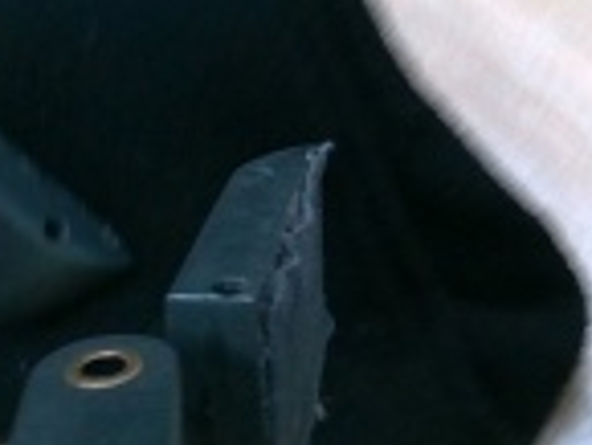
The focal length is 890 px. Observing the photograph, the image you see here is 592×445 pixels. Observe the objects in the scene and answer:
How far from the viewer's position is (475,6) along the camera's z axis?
0.578ft

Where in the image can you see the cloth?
(169, 124)

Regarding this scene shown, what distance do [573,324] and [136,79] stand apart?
0.07 metres

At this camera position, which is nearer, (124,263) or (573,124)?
(124,263)

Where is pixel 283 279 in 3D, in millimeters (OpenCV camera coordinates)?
(-1, 5, 76)

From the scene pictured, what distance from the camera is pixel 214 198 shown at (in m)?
0.12

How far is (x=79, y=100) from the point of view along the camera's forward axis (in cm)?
12.3

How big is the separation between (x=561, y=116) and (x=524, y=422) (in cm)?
5.9

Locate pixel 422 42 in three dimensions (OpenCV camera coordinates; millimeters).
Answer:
(26, -36, 174)

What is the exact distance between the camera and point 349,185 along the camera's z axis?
0.391ft

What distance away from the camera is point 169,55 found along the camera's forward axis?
0.12 m

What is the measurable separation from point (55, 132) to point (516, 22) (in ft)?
0.31

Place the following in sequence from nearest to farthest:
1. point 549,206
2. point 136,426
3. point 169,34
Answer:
1. point 136,426
2. point 169,34
3. point 549,206

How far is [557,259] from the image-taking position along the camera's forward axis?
5.13 inches

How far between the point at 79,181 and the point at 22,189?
12 mm

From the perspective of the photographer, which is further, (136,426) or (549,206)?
(549,206)

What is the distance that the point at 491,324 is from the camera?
0.421 feet

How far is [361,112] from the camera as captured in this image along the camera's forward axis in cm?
11.7
